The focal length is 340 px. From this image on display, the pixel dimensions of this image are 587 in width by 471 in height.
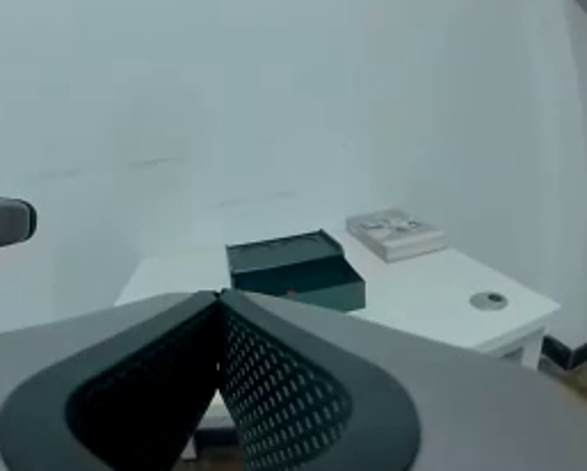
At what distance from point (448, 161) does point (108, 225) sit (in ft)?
3.516

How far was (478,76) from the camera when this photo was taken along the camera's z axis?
103.2 cm

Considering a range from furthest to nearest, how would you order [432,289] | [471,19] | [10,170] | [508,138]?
[508,138]
[471,19]
[10,170]
[432,289]

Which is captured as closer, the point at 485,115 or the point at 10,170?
the point at 10,170

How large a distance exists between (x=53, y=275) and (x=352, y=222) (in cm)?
92.4

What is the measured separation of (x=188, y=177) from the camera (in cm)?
93.8

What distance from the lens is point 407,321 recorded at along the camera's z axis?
61.4cm

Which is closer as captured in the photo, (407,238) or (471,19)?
(407,238)

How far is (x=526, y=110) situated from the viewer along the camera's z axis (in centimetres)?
110.5

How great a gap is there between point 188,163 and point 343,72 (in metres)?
0.530

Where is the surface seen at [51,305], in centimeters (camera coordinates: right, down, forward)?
(-75.1, 26.8, 97.3)

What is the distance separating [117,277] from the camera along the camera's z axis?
0.984m

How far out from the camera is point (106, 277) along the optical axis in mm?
978

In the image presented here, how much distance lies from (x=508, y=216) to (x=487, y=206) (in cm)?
10.7

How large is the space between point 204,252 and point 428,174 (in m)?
0.726

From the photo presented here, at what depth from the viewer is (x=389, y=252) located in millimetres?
828

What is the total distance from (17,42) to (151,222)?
0.712m

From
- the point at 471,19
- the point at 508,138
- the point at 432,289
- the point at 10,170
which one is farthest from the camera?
the point at 508,138

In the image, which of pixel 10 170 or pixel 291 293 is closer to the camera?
pixel 291 293

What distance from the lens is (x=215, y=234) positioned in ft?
3.280

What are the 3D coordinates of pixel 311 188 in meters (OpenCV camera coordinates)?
(0.055, -0.134, 1.017)

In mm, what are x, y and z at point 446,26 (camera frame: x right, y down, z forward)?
(529, -636, 964)

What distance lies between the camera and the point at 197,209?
0.969 metres
